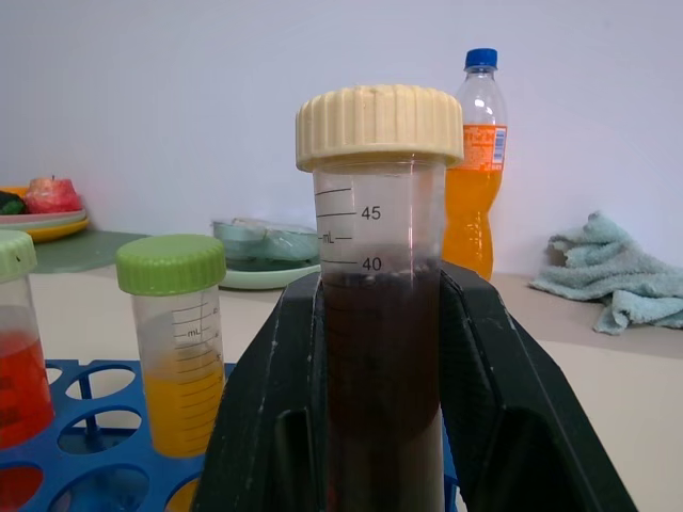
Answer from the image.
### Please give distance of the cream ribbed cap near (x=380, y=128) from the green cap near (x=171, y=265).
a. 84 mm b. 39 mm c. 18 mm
a. 84 mm

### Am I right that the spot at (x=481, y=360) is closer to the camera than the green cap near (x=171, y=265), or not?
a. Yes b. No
a. Yes

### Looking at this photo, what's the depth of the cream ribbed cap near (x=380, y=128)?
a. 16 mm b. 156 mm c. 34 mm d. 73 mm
d. 73 mm

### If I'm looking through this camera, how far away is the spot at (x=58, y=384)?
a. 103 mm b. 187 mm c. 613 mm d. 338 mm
b. 187 mm

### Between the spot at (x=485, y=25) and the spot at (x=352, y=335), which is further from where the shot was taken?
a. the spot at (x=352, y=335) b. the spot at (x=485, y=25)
b. the spot at (x=485, y=25)

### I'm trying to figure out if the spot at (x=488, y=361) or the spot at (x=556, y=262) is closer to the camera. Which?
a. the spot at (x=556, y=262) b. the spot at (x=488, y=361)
b. the spot at (x=488, y=361)

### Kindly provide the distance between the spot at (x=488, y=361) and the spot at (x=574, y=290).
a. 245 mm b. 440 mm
b. 440 mm

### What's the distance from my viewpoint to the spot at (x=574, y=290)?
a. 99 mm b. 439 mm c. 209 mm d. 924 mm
b. 439 mm

